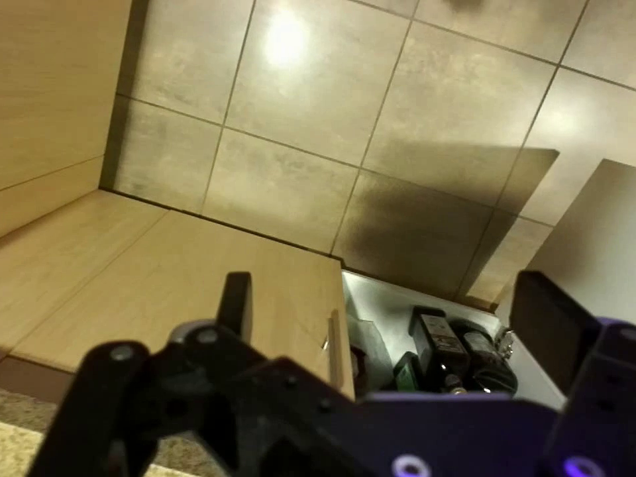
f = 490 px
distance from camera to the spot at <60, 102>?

Roughly 814 mm from the viewpoint.

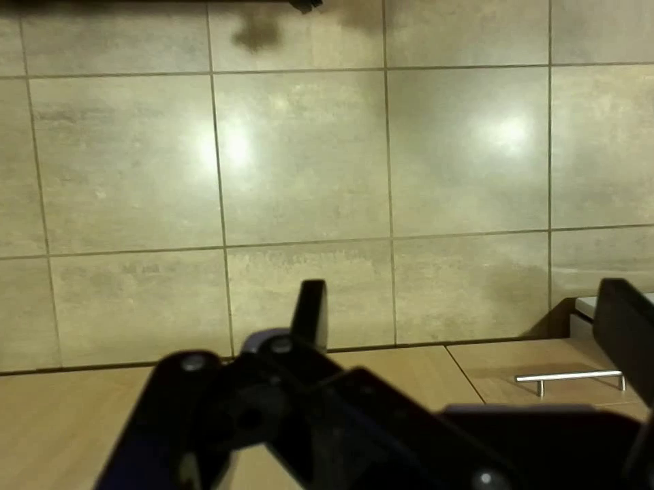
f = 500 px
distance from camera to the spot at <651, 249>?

Roughly 1076 mm from the viewpoint.

